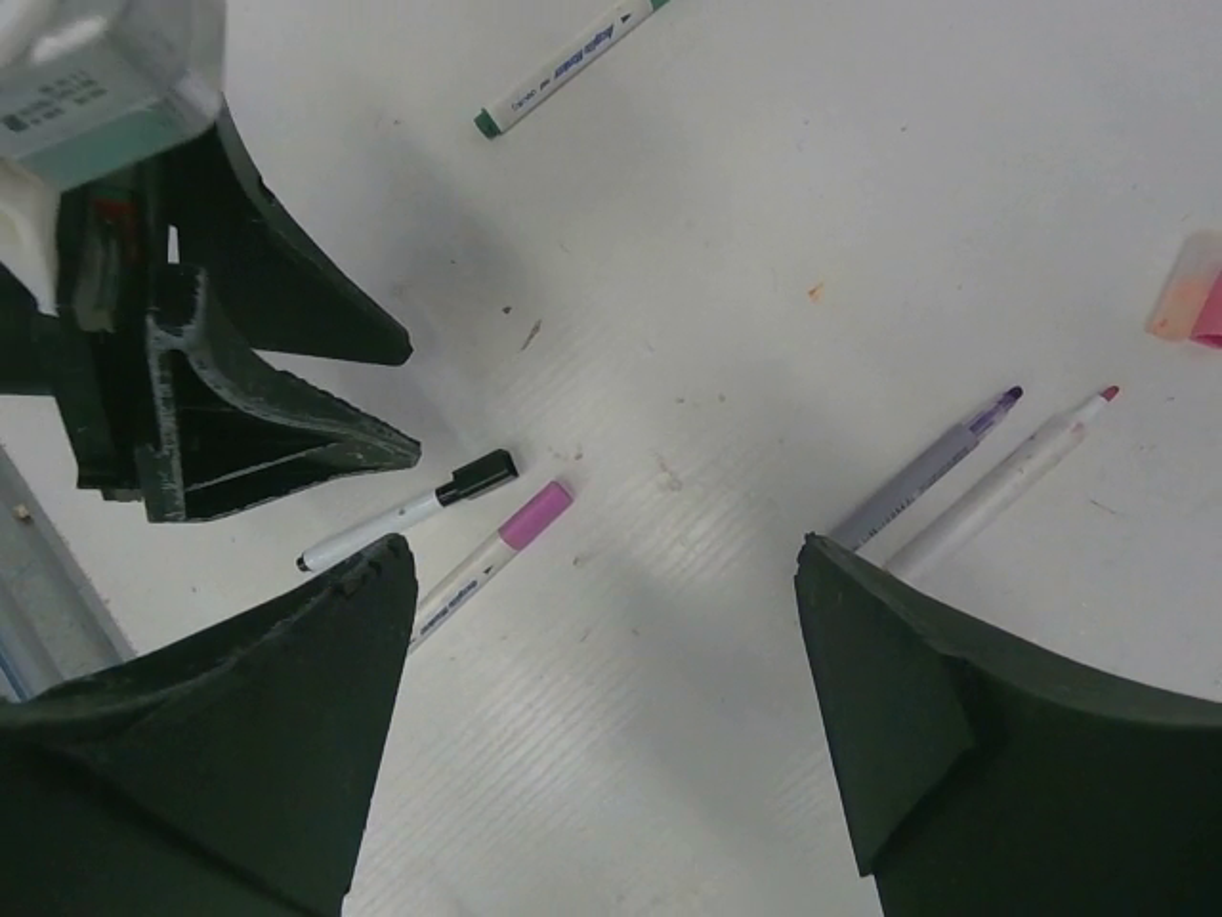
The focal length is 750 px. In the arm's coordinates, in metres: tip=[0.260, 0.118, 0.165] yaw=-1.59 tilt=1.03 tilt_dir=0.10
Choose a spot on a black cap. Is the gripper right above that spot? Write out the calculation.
Black cap: at (493, 469)
Going straight down, the gripper lands at: (684, 559)
Error right in the picture ≈ -0.077 m
Error up in the picture ≈ 0.037 m
Picture right, in the arm's axes = (cos(yaw), sin(yaw)) = (cos(-1.59), sin(-1.59)) = (-0.019, -1.000)
Picture up, in the arm's axes = (-sin(yaw), cos(yaw)) = (1.000, -0.019)
Move = error right × picture right + error up × picture up = -0.077 × (-0.019, -1.000) + 0.037 × (1.000, -0.019) = (0.038, 0.076) m
Target = tip + move = (0.260, 0.118) + (0.038, 0.076) = (0.298, 0.194) m
Distance to move = √(0.038² + 0.076²) = 0.085 m
Lined up (within 0.02 m)? 0.085 ≥ 0.02, so no
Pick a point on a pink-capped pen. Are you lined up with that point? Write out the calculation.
Pink-capped pen: at (531, 520)
Going straight down, the gripper lands at: (684, 559)
Error right in the picture ≈ -0.060 m
Error up in the picture ≈ 0.016 m
Picture right, in the arm's axes = (cos(yaw), sin(yaw)) = (cos(-1.59), sin(-1.59)) = (-0.019, -1.000)
Picture up, in the arm's axes = (-sin(yaw), cos(yaw)) = (1.000, -0.019)
Move = error right × picture right + error up × picture up = -0.060 × (-0.019, -1.000) + 0.016 × (1.000, -0.019) = (0.017, 0.060) m
Target = tip + move = (0.260, 0.118) + (0.017, 0.060) = (0.277, 0.178) m
Distance to move = √(0.017² + 0.060²) = 0.062 m
Lined up (within 0.02 m)? 0.062 ≥ 0.02, so no
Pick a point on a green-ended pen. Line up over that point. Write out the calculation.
Green-ended pen: at (503, 113)
Going straight down, the gripper lands at: (684, 559)
Error right in the picture ≈ -0.079 m
Error up in the picture ≈ 0.197 m
Picture right, in the arm's axes = (cos(yaw), sin(yaw)) = (cos(-1.59), sin(-1.59)) = (-0.019, -1.000)
Picture up, in the arm's axes = (-sin(yaw), cos(yaw)) = (1.000, -0.019)
Move = error right × picture right + error up × picture up = -0.079 × (-0.019, -1.000) + 0.197 × (1.000, -0.019) = (0.199, 0.075) m
Target = tip + move = (0.260, 0.118) + (0.199, 0.075) = (0.459, 0.193) m
Distance to move = √(0.199² + 0.075²) = 0.213 m
Lined up before the move (within 0.02 m)? 0.213 ≥ 0.02, so no
